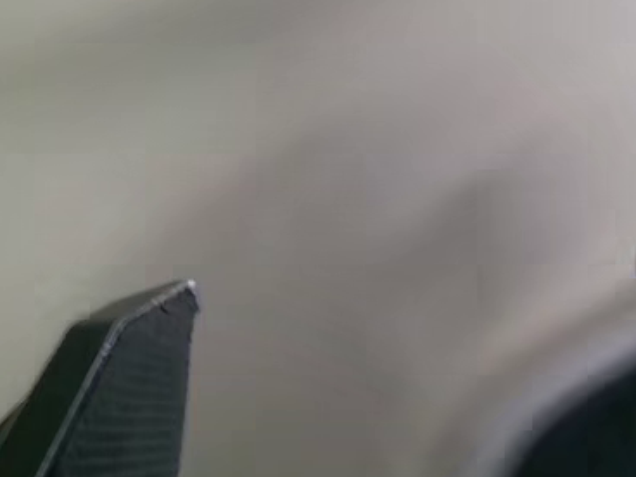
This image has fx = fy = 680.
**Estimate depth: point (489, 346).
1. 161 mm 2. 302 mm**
1. 161 mm

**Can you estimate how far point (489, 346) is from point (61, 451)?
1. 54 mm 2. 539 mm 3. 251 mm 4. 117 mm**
4. 117 mm

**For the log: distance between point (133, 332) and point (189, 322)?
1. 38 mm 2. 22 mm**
2. 22 mm

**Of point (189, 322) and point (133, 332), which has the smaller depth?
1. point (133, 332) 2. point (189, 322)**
1. point (133, 332)

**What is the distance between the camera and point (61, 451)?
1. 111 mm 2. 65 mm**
2. 65 mm

